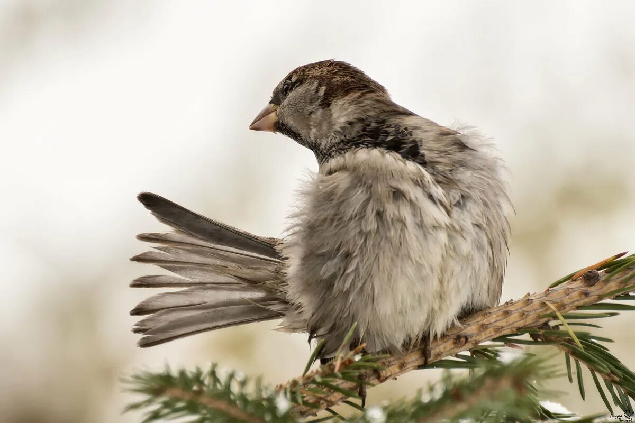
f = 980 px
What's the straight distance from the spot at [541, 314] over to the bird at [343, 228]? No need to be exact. approx. 47 millimetres
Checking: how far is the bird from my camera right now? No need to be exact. approx. 222 millimetres
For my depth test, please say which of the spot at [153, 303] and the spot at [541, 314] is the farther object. the spot at [153, 303]
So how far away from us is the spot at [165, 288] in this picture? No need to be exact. approx. 247 millimetres
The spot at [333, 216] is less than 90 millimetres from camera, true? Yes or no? no
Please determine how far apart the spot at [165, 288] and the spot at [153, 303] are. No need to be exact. approx. 8 millimetres
